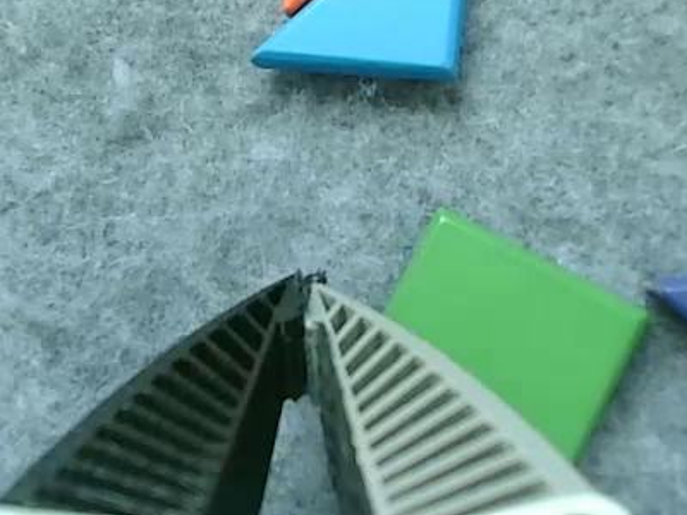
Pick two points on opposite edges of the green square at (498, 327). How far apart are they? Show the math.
Physical span ≈ 3.6 cm
Opposite edges: (400, 277), (614, 387)
Apparent span = √((614 - 400)² + (387 - 277)²) = 241 px
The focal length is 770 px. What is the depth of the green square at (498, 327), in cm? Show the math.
Distance from the camera = focal length · physical span / apparent span = 770 · 3.6 / 241 = 11.5 cm
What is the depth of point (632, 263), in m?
0.12
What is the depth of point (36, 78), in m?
0.14
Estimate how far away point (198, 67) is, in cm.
13.9
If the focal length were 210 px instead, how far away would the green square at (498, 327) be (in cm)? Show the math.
Distance from the camera = focal length · physical span / apparent span = 210 · 3.6 / 241 = 3.1 cm
